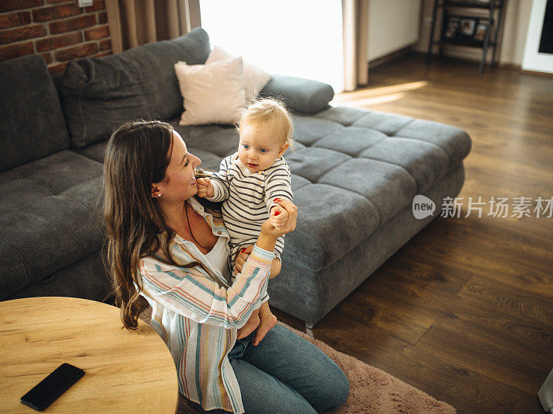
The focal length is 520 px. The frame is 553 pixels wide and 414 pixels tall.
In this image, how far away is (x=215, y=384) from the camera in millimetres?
1297

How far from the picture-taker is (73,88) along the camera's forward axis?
252cm

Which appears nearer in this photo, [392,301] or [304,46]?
[392,301]

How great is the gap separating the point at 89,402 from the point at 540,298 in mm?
1866

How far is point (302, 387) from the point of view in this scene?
1.52m

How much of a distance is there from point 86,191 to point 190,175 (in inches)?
43.6

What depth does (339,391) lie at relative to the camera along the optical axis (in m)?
1.60

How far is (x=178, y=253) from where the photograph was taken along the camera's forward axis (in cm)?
121

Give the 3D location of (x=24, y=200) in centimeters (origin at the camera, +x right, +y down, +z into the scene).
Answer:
(-102, -3, 211)

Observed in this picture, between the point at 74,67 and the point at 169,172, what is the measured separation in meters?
1.65

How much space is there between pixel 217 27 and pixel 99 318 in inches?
110

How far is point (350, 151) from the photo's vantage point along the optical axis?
2541mm

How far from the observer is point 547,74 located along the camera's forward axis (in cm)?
494

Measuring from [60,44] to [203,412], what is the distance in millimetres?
2236

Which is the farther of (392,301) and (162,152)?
(392,301)

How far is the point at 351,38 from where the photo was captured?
455 cm

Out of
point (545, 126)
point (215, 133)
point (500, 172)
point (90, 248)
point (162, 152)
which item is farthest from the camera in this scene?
point (545, 126)

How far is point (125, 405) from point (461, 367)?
4.15ft

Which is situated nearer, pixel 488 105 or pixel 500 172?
pixel 500 172

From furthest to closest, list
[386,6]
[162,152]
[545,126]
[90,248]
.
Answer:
[386,6], [545,126], [90,248], [162,152]

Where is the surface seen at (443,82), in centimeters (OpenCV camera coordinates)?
(155, -115, 486)

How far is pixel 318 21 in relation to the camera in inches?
173

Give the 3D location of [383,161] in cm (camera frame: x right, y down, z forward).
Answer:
(50, -21, 242)
